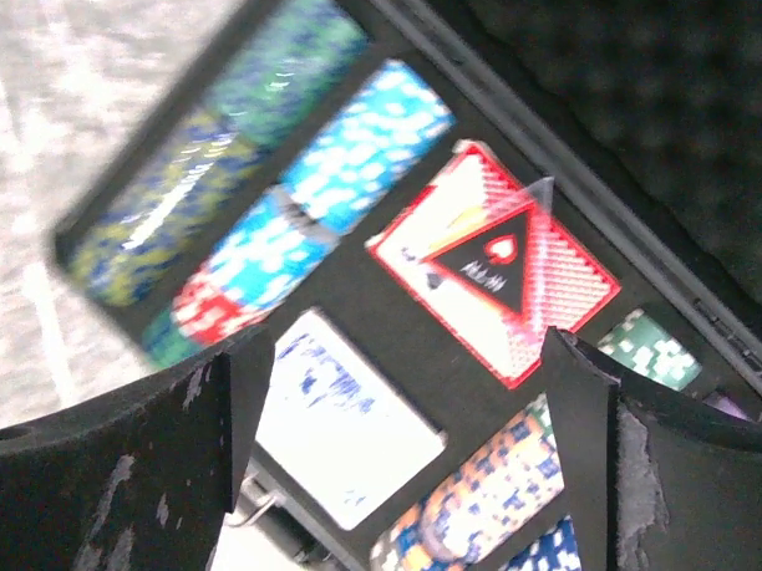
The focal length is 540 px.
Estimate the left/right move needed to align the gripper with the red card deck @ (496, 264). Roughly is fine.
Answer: Close to 0.03 m right.
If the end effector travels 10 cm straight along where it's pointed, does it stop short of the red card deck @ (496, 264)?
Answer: no
